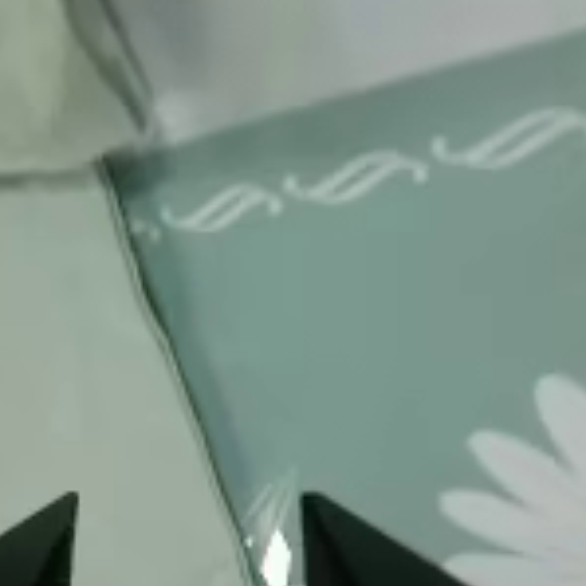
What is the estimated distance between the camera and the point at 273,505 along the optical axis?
250 millimetres

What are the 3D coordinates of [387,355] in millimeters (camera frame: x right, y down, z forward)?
(22, 15, 220)

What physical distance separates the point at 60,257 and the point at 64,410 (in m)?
0.05

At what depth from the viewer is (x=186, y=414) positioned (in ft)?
0.82

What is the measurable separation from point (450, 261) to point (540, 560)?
0.257 ft

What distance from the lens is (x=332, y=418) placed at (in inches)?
9.14

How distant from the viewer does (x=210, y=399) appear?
0.804 ft

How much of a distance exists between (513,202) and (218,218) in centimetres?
6.9

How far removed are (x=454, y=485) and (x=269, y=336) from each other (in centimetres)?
5.8

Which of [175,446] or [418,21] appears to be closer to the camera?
[418,21]

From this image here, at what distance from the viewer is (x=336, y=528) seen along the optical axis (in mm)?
173

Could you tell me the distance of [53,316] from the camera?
0.846 ft

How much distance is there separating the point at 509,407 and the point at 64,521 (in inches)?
4.11

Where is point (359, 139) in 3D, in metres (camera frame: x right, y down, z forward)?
(0.014, -0.033, 0.203)

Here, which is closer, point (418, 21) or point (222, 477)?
point (418, 21)

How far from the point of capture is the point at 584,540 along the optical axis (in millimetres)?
218

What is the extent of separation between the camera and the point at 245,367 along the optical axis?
0.24 metres

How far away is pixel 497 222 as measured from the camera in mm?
199

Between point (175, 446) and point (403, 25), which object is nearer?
point (403, 25)

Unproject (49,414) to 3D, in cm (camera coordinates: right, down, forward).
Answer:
(-7.6, 3.8, 27.5)

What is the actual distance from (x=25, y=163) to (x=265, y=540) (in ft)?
0.41
